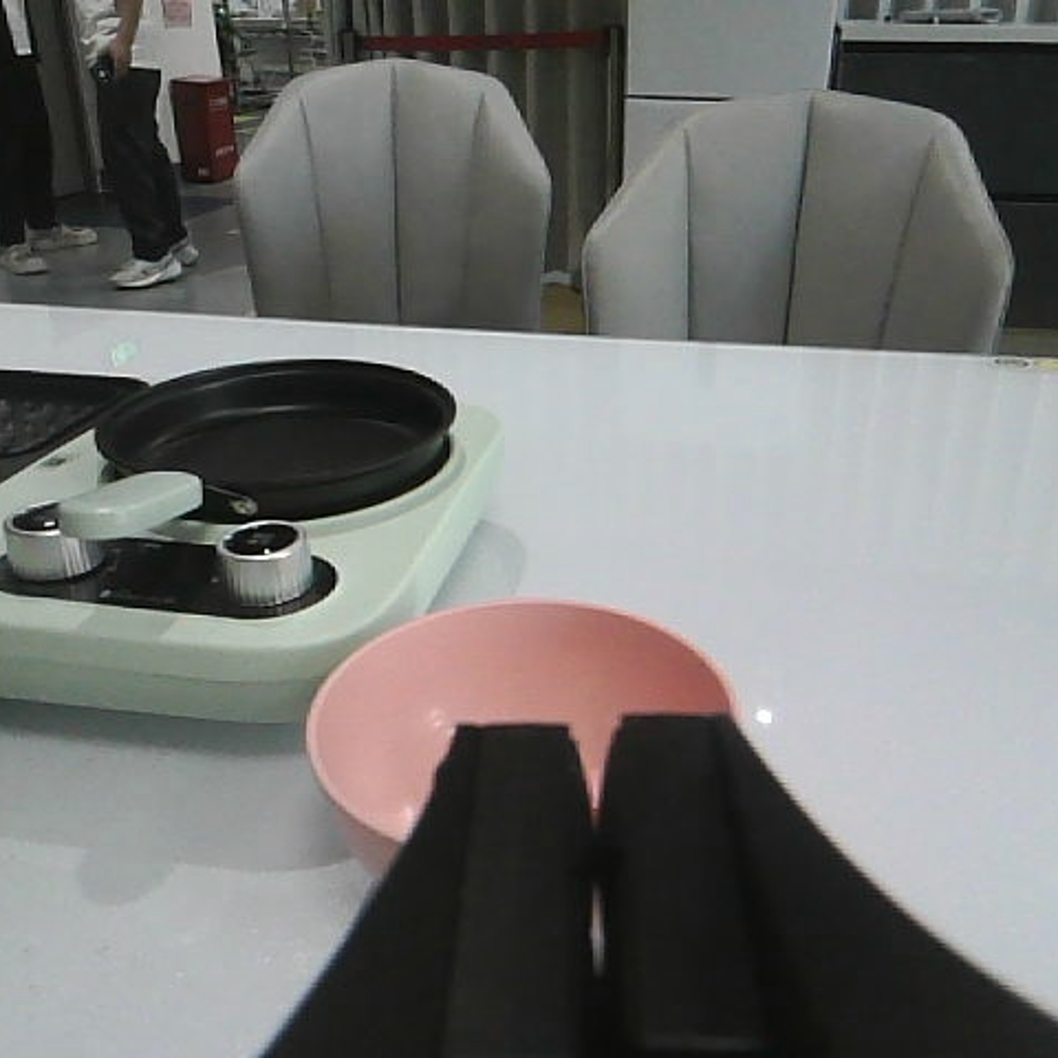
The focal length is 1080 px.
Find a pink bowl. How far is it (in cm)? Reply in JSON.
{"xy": [578, 666], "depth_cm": 39.0}
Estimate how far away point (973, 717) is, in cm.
43.3
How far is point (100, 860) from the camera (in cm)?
35.9
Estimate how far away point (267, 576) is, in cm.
38.8
